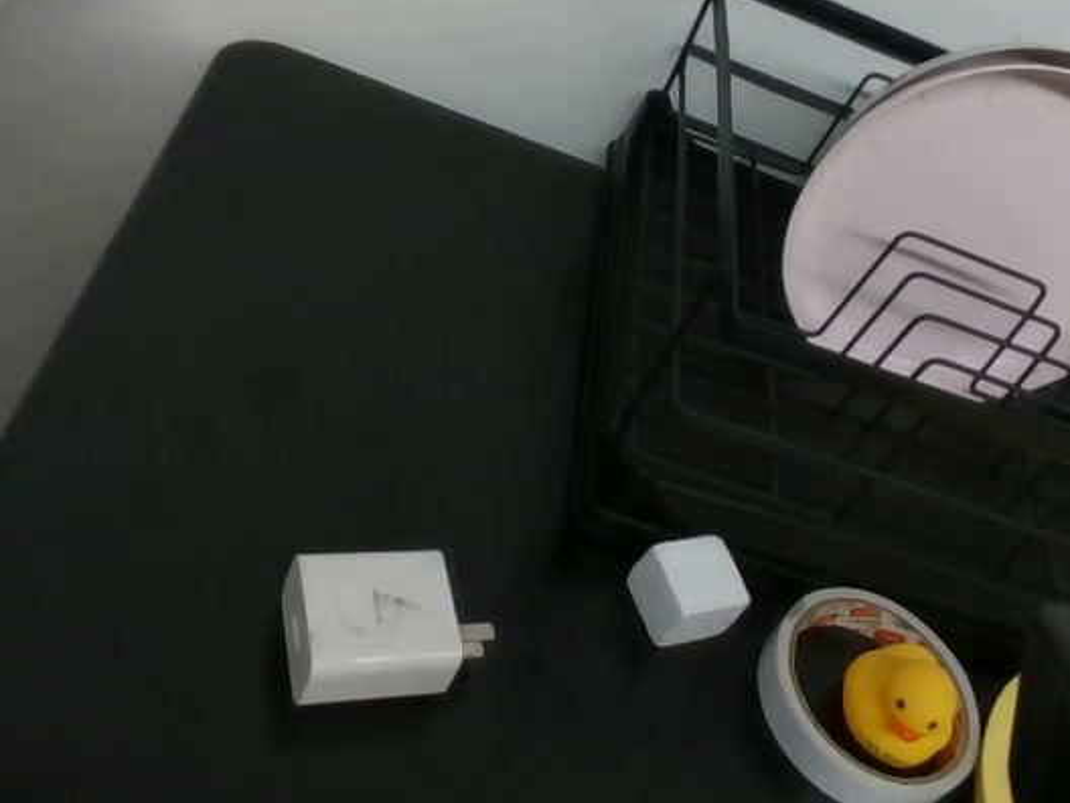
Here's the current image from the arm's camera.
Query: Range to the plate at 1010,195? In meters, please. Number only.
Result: 0.616
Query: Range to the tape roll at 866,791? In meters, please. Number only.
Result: 0.480
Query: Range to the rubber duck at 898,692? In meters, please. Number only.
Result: 0.496
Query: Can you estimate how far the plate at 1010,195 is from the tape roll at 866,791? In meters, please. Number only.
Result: 0.303
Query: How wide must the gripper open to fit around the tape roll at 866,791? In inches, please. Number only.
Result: 3.7
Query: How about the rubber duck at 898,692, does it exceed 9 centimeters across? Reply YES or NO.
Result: NO
